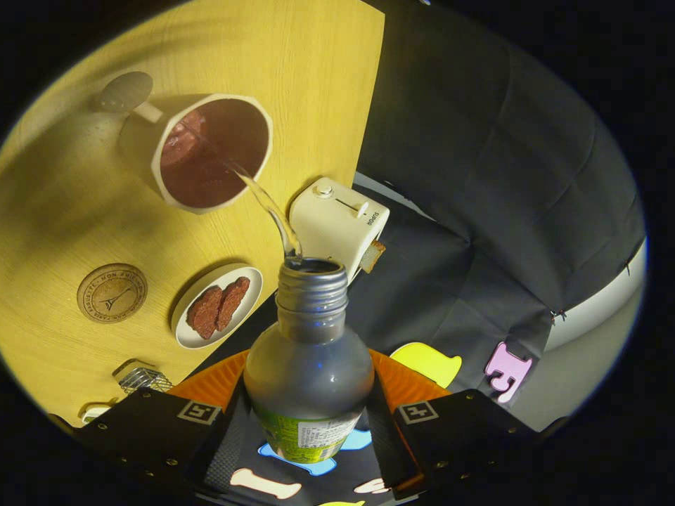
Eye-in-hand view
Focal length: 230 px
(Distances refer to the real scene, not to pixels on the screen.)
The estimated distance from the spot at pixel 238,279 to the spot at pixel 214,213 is 17 cm.
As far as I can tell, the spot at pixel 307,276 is 8 cm from the camera.
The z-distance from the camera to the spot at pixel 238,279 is 38 cm.
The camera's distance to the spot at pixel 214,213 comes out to 26 cm.
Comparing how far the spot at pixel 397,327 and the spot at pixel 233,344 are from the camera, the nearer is the spot at pixel 233,344.
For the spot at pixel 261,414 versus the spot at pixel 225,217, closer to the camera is the spot at pixel 261,414.
